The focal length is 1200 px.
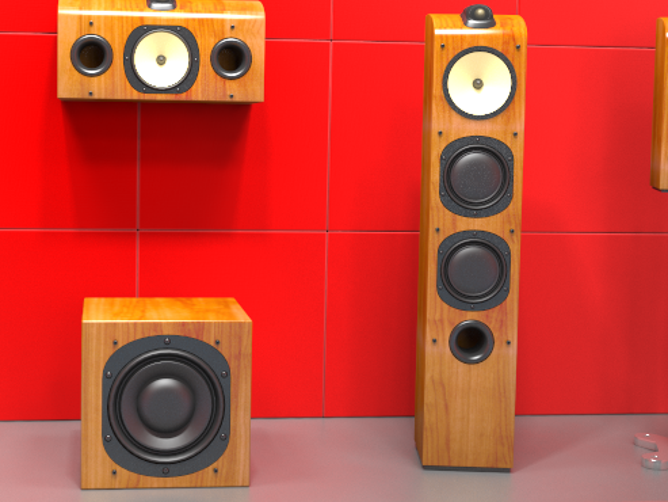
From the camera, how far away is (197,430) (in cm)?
255

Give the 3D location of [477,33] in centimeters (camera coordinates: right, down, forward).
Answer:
(31, -48, 267)

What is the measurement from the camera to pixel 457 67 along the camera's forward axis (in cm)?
268

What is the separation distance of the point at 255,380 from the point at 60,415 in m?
0.52

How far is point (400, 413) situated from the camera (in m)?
3.27

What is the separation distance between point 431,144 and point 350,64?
55cm

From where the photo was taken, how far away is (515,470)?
9.17 ft

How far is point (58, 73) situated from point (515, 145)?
3.51ft

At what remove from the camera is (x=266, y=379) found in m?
3.19

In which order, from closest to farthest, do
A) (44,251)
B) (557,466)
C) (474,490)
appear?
(474,490) < (557,466) < (44,251)

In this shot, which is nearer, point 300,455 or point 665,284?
point 300,455

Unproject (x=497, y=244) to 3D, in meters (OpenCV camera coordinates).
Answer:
(0.36, -0.01, 2.71)

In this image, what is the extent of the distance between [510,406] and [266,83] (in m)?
1.04

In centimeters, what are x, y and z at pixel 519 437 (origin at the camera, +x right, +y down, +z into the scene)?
(47, 47, 310)

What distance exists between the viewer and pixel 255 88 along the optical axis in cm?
288

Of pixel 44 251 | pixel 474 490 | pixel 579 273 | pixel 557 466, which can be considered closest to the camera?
pixel 474 490

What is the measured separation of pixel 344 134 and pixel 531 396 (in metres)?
0.88

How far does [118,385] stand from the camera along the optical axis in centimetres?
250

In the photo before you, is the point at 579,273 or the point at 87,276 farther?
the point at 579,273

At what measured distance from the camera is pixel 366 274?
3.22 metres

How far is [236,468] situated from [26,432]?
2.26ft

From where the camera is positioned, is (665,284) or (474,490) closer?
(474,490)

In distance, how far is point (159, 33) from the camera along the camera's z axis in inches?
111
